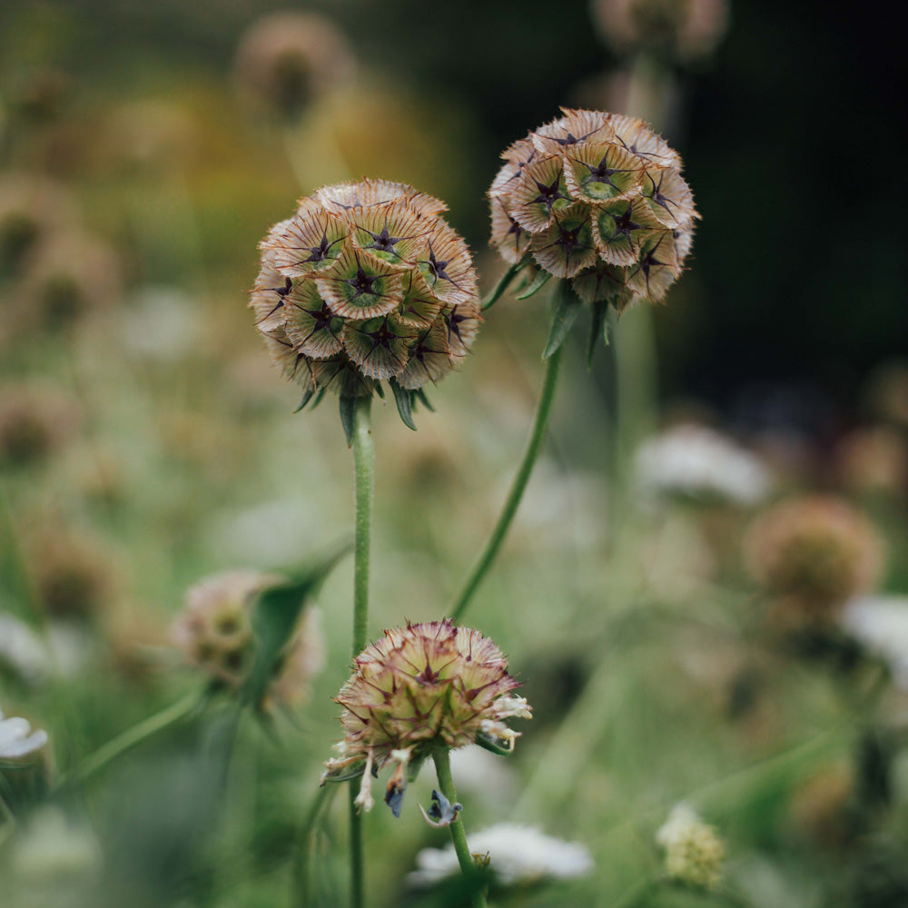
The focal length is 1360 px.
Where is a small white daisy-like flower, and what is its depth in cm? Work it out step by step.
Pixel: (508, 857)
Edges: (417, 861), (589, 855)
Size in pixels = √((589 - 417)² + (861 - 855)²) = 172 px
Actual size ≈ 4.6 cm
Depth = focal length · actual size / size in pixels = 1360 · 4.6 / 172 = 36.4 cm
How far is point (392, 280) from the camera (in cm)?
30.9
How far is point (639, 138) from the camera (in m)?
0.330
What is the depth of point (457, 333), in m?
0.322
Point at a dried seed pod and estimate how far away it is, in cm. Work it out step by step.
Pixel: (366, 291)
Edges: (251, 292), (475, 289)
Size in pixels = √((475 - 251)² + (292 - 289)²) = 224 px
Actual size ≈ 5.1 cm
Depth = focal length · actual size / size in pixels = 1360 · 5.1 / 224 = 31.0 cm
